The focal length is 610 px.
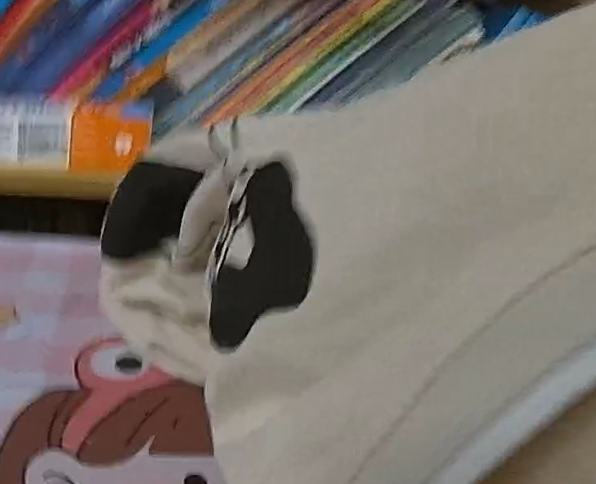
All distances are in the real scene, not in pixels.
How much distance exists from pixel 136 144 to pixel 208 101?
0.081 m

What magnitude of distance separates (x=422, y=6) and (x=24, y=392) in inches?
16.08

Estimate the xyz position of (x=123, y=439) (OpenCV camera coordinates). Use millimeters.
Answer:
(-72, 80, 234)

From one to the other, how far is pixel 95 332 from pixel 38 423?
0.243 feet

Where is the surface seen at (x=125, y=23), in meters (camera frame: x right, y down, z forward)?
(-0.124, -0.171, 0.430)

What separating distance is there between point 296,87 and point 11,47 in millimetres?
225

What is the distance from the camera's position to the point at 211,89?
0.471 m

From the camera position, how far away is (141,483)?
0.702 ft

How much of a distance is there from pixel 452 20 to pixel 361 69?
0.293 ft

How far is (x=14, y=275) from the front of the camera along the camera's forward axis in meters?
0.337

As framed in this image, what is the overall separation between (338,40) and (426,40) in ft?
0.237

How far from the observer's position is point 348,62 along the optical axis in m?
0.476

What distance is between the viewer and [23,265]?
34.9 cm

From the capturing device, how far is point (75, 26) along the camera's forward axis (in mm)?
426

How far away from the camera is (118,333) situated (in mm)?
303

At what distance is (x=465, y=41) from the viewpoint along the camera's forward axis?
0.479m

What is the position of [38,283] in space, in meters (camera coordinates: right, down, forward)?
(-0.150, 0.020, 0.332)

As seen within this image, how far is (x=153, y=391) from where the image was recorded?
10.51 inches
